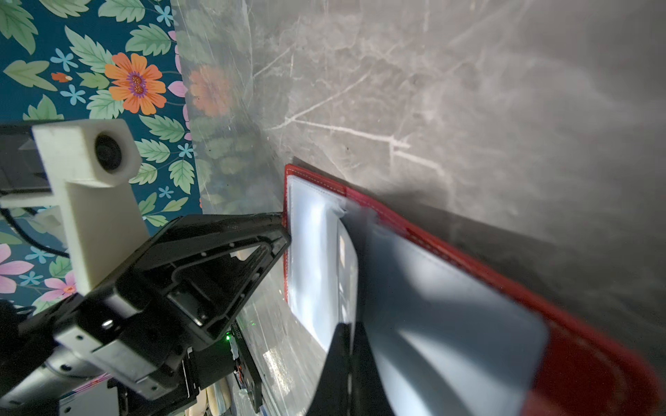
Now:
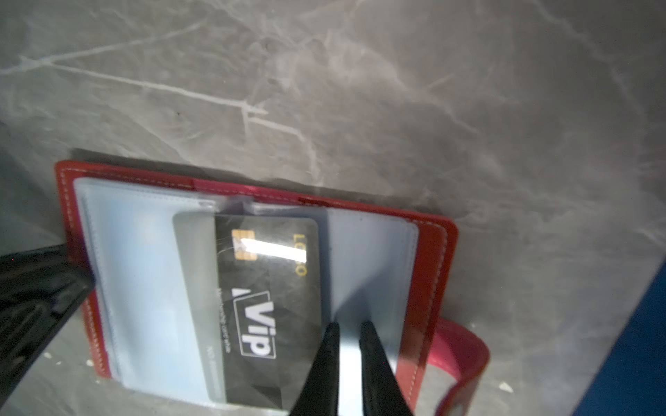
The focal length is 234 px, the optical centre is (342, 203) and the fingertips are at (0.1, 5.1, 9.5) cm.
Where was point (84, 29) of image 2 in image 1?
[308, 96]
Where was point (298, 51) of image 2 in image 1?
[445, 80]
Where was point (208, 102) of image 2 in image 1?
[366, 138]
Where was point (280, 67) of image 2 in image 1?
[425, 100]
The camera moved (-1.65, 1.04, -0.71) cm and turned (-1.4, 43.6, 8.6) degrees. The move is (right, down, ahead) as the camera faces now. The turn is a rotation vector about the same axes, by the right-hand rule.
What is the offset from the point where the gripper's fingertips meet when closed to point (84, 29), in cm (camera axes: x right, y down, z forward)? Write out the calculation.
Same point in image 1: (308, 96)
Lens distortion: small
Without the rotation = (308, 96) rotated by (1.4, -43.6, -8.6) degrees = (5, 45)
Disparity in x = 5 - 84 = -79 px
Pixels from centre = 5 - 342 = -337 px
Depth = (focal length * move right - pixels from centre * move ahead) / disparity = (234 * (-1.65) - (-337) * (-0.71)) / (-79) = (-386.1 - 239.27) / (-79) = -625.37 / (-79) = 7.9 cm
Right of the camera ≈ -8.8 cm
Down from the camera ≈ -5.5 cm
Offset = (right, down, depth) - fingertips = (-8.8, -5.5, 7.9) - (0.1, 5.1, 9.5) = (-8.9, -10.6, -1.6) cm
Is that point where the fingertips would close? no
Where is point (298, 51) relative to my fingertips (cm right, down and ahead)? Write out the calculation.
Same point in image 1: (445, 80)
Lens distortion: small
Without the rotation = (445, 80) rotated by (1.4, -43.6, -8.6) degrees = (237, 72)
Disparity in x = 237 - 298 = -61 px
Pixels from centre = 237 - 342 = -105 px
Depth = (focal length * move right - pixels from centre * move ahead) / disparity = (234 * (-1.65) - (-105) * (-0.71)) / (-61) = (-386.1 - 74.55) / (-61) = -460.65 / (-61) = 7.6 cm
Right of the camera ≈ -1.4 cm
Down from the camera ≈ -4.6 cm
Offset = (right, down, depth) - fingertips = (-1.4, -4.6, 7.6) - (0.1, 5.1, 9.5) = (-1.5, -9.7, -1.9) cm
Is that point where the fingertips would close? no
